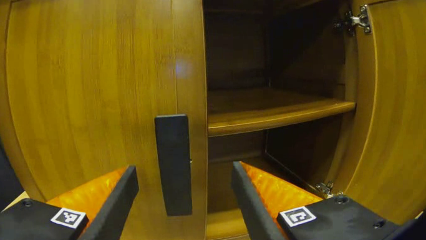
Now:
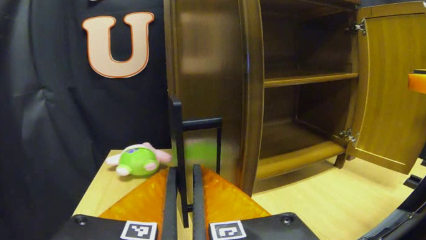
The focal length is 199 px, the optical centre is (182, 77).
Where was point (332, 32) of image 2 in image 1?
[314, 31]
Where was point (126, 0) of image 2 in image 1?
hidden
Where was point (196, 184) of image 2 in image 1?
on the gripper
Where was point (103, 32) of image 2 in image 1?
hidden
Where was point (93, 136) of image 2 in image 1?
hidden
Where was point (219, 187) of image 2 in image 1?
on the gripper
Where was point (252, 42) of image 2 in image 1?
moved
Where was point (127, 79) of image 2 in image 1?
hidden
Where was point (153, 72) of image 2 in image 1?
hidden
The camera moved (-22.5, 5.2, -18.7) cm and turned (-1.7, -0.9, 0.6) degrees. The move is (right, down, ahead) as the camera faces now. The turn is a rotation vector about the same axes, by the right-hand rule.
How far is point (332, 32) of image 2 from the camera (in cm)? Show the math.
Same point in image 1: (314, 31)
Lens distortion: too large to triangulate
Depth ≈ 52.2 cm
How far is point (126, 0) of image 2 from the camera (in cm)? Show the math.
Same point in image 1: hidden, so can't triangulate
Depth ≈ 80.7 cm
